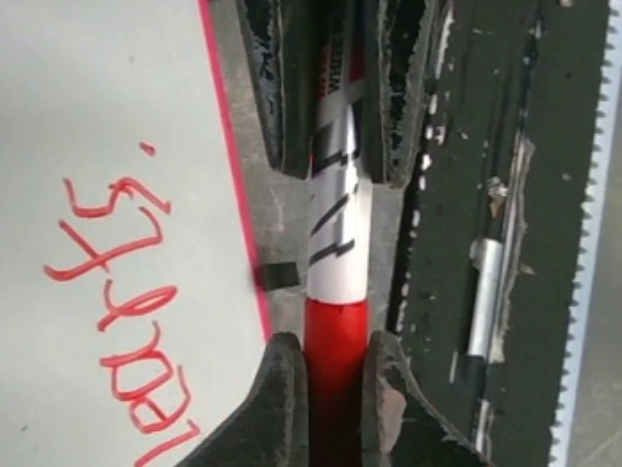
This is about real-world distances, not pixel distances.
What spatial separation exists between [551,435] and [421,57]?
0.41 m

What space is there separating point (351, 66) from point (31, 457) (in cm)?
21.1

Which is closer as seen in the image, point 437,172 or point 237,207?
point 237,207

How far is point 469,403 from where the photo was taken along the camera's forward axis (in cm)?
45.2

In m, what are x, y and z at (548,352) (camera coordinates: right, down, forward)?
(0.147, 0.073, 0.467)

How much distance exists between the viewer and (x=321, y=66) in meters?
0.12

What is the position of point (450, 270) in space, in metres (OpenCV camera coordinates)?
(0.082, 0.022, 0.450)

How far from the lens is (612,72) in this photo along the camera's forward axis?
482 millimetres

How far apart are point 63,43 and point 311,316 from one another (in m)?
0.22

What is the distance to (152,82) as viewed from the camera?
1.124 feet

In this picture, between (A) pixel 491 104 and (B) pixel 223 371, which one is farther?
(A) pixel 491 104

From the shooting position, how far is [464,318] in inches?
17.80

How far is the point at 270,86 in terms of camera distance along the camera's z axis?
11.0 cm

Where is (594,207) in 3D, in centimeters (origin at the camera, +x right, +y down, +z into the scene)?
(17.9, -1.6, 47.8)

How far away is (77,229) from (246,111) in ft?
0.45

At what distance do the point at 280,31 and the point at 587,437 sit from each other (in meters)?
0.44

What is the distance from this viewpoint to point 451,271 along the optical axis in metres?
0.45

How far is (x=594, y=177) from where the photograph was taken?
18.80 inches

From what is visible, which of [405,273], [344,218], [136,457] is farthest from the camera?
[405,273]

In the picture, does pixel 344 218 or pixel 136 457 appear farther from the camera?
pixel 136 457

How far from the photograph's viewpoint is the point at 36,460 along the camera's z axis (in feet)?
0.88

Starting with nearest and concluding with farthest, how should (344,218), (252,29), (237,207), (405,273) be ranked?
(252,29), (344,218), (237,207), (405,273)

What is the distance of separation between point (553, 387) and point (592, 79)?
194mm
